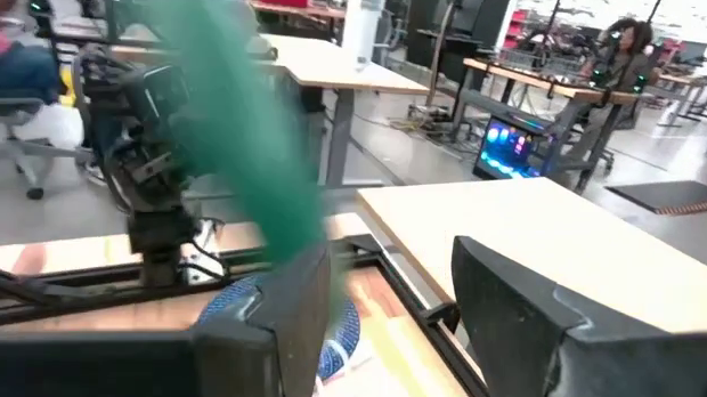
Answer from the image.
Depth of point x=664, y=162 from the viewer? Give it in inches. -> 157.9 inches
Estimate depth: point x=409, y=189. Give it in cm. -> 103.2 centimetres
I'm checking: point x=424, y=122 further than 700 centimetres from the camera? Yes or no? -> no
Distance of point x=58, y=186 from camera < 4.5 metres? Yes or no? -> yes
